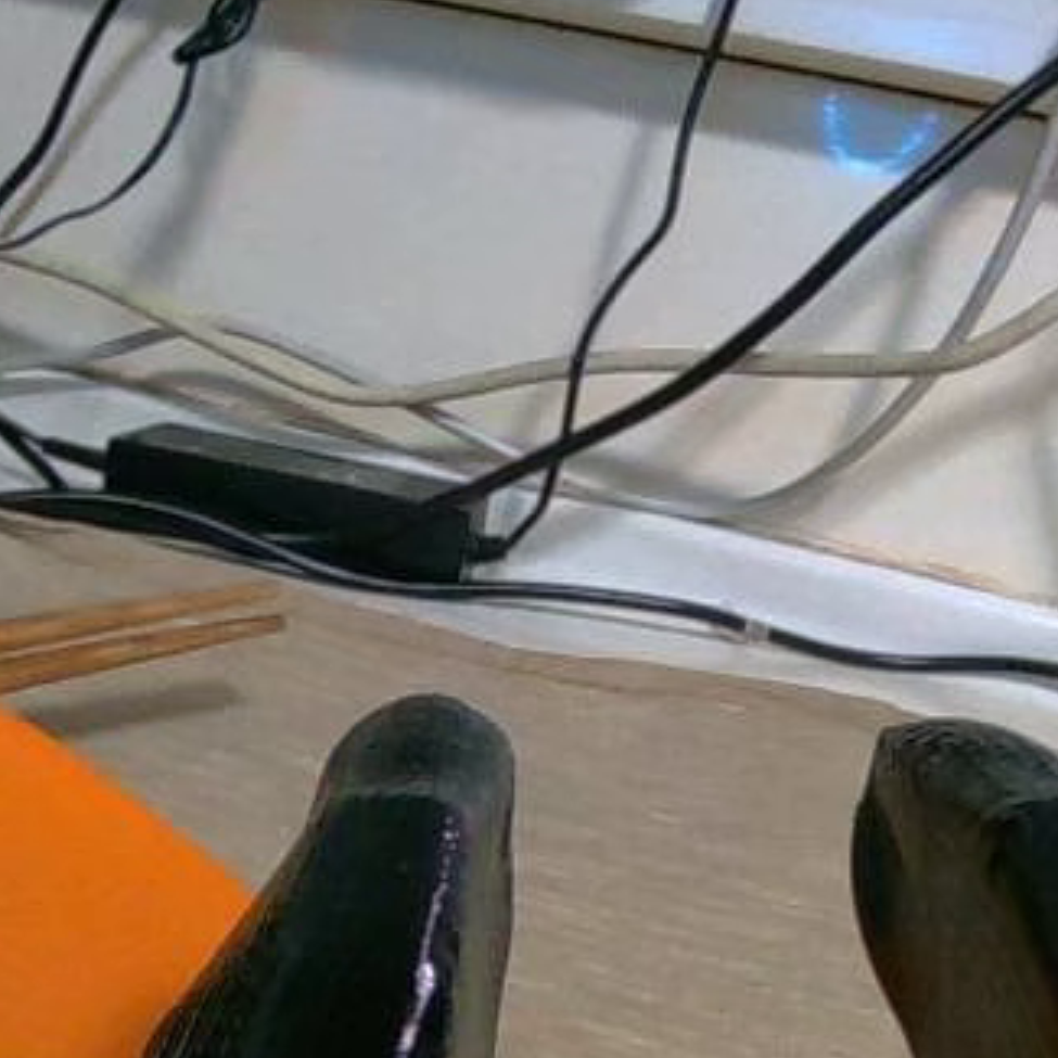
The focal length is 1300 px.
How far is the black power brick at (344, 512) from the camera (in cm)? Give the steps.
Physical span ≈ 14.2 cm
Edge pixels: (106, 463), (479, 541)
Span in pixels = sqrt((479 - 106)^2 + (541 - 463)^2) = 381 px
Depth = focal length * physical span / span in pixels = 1300 * 14.2 / 381 = 48.5 cm
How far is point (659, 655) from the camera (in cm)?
46.1
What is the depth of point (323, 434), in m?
0.523
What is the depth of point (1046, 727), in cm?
46.8
